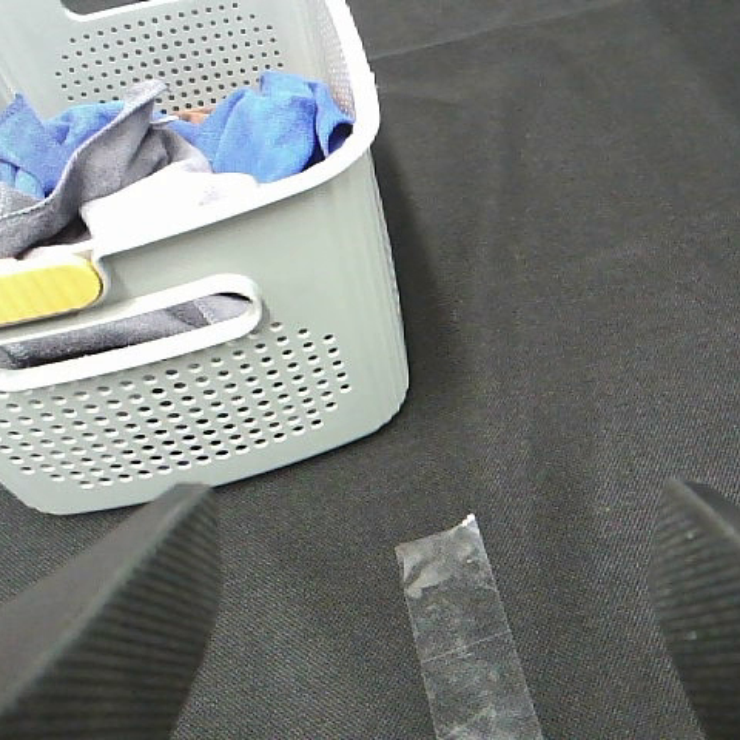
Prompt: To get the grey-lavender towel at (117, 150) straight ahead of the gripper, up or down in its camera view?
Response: up

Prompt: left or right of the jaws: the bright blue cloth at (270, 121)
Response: left

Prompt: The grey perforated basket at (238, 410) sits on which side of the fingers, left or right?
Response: left

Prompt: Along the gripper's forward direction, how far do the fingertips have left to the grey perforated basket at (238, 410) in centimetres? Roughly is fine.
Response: 24 cm

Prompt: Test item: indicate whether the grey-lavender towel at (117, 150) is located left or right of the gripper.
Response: left

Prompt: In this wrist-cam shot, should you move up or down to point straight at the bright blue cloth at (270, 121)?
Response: up

